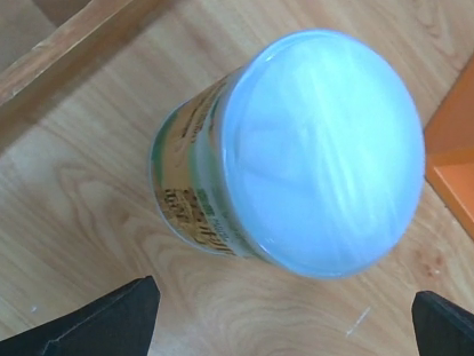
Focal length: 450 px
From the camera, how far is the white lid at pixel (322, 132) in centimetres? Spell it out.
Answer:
thirteen centimetres
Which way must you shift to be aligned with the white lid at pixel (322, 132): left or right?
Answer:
right
